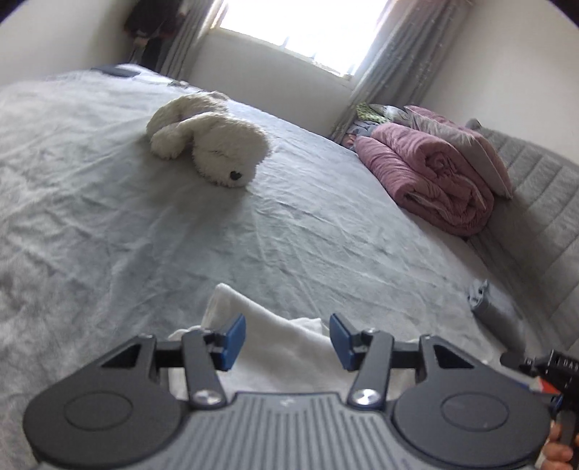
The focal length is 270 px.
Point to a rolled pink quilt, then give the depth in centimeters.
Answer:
(431, 170), 88.4 centimeters

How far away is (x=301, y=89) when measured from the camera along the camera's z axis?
208.6 cm

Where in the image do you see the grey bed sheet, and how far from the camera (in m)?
(109, 217), 0.250 m

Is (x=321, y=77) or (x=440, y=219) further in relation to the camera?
(x=321, y=77)

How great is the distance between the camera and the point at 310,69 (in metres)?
1.985

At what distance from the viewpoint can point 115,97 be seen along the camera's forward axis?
612mm

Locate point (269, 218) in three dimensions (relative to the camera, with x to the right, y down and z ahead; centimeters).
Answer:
(-2.5, -5.5, 40.5)

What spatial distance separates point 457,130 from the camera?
2.798 ft

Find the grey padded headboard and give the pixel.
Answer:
[536,217]

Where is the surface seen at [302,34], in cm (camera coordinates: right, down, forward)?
(15.1, -202.9, 187.0)

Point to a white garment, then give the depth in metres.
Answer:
[282, 358], 0.202 metres

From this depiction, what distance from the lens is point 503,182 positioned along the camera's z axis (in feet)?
2.755

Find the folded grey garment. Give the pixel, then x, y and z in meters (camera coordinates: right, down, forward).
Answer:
[496, 311], at (0.463, 0.124, 0.456)

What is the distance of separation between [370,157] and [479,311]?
34.53 inches

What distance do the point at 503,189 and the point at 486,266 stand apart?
363 millimetres

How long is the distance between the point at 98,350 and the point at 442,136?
4.141 feet

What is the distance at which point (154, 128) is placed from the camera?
0.436 m

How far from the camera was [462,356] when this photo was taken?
7.4 centimetres

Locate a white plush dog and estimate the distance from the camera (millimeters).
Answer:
[210,141], 392 millimeters

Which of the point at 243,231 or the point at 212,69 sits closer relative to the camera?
the point at 243,231

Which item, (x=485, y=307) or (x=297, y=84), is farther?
(x=297, y=84)

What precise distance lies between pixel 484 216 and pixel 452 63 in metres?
1.819

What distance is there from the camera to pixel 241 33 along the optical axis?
176.6cm
